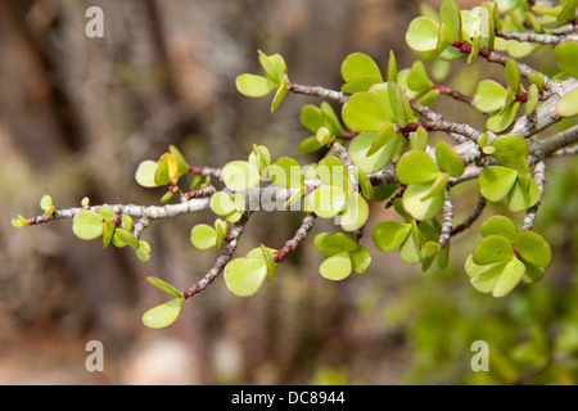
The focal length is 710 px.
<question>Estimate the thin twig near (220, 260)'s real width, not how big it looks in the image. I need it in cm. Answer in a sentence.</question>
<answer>In reality, the thin twig near (220, 260) is 0.4 cm wide.</answer>
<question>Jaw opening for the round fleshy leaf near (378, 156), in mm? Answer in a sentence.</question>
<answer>The estimated width of the round fleshy leaf near (378, 156) is 14 mm.</answer>
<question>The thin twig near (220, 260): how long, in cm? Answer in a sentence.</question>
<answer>The maximum extent of the thin twig near (220, 260) is roughly 4.1 cm.</answer>
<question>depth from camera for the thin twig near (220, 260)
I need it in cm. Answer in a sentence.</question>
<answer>The distance between the lens and the thin twig near (220, 260) is 27.8 cm.</answer>
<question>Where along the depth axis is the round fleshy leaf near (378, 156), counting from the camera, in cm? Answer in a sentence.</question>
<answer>The round fleshy leaf near (378, 156) appears at a camera distance of 26.8 cm.</answer>
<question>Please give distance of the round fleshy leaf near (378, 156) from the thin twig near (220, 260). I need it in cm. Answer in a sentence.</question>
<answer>Going straight from the round fleshy leaf near (378, 156) to the thin twig near (220, 260) covers 7.3 cm.</answer>
